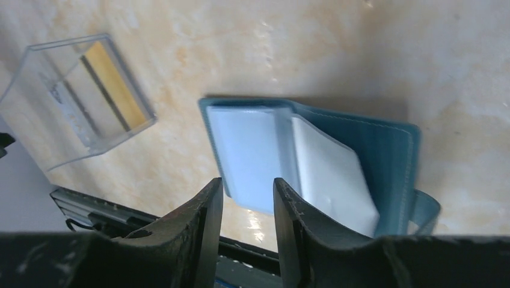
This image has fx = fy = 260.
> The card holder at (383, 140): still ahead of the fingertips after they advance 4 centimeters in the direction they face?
no
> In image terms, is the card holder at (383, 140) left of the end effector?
no
